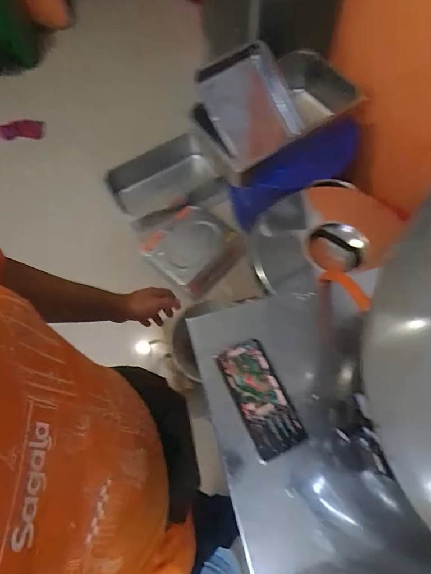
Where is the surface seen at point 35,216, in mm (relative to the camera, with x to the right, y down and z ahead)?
(-810, -320, 1656)

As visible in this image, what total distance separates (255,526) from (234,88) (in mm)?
1338

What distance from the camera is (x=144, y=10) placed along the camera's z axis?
1.163 meters

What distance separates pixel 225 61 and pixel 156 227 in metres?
0.735

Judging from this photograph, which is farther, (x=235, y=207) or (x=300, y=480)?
(x=235, y=207)

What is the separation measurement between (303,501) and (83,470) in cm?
64.4

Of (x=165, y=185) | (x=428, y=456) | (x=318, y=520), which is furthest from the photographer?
(x=165, y=185)

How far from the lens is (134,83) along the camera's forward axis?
1.529m

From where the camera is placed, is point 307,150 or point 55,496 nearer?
point 55,496

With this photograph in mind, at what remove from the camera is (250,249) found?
151.5cm

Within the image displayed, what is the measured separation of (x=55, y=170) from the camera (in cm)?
194.9

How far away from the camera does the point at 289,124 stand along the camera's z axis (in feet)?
4.739

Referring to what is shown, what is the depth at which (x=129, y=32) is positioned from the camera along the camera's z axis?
1.252 m

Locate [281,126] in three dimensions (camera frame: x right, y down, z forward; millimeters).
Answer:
(264, -645, 1474)

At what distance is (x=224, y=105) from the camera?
4.561 feet

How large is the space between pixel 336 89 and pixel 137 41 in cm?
71.3

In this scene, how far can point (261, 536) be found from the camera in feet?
2.652

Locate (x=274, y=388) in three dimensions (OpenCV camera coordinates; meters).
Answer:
(0.086, 0.149, 0.540)

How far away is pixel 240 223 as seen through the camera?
1561mm

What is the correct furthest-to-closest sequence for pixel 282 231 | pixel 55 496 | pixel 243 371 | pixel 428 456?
pixel 282 231, pixel 243 371, pixel 428 456, pixel 55 496

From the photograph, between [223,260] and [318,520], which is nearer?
[318,520]

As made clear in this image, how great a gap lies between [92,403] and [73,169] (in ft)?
5.861

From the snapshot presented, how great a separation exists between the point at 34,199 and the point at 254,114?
1.085 m
